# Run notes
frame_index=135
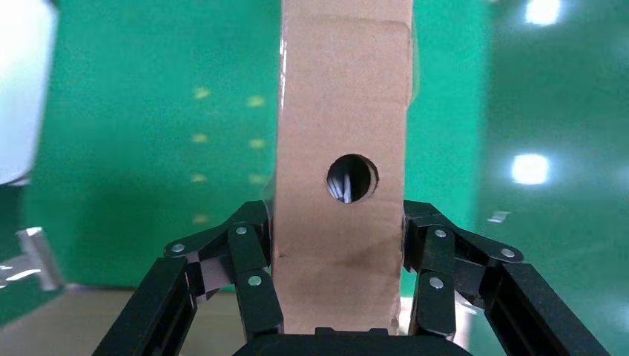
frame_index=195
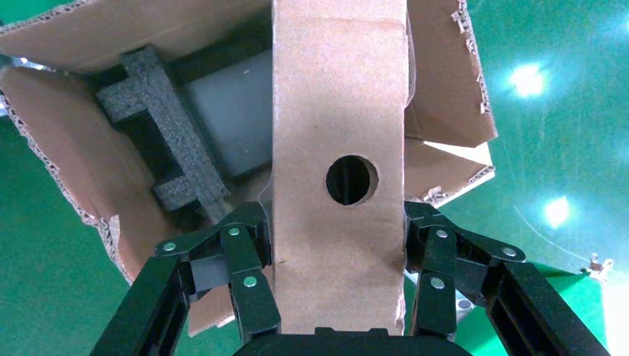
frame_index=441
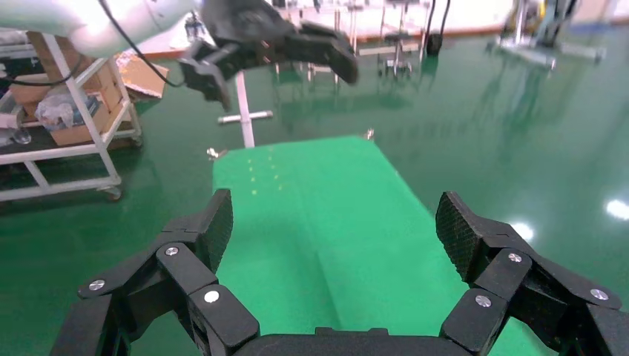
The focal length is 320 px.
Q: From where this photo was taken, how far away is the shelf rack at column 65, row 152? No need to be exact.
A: 94 inches
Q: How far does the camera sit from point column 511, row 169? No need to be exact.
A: 106 inches
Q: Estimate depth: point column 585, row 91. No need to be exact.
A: 145 inches
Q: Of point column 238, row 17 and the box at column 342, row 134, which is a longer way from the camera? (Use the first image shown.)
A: Point column 238, row 17
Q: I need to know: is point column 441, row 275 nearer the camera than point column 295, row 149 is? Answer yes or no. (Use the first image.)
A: Yes
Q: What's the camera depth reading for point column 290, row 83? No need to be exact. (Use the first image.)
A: 5 inches
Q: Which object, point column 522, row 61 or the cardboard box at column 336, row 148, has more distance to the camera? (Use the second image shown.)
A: Point column 522, row 61
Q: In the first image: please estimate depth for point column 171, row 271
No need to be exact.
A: 4 inches
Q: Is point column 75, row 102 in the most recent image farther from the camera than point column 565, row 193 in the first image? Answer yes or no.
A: Yes
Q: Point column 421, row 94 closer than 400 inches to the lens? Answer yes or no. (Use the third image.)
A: Yes
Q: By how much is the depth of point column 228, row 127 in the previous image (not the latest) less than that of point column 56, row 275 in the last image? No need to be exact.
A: 61 inches
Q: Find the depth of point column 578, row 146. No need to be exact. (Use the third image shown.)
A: 113 inches
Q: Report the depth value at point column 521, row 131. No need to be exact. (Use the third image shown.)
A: 123 inches
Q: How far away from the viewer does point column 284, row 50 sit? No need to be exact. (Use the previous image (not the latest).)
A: 5 inches
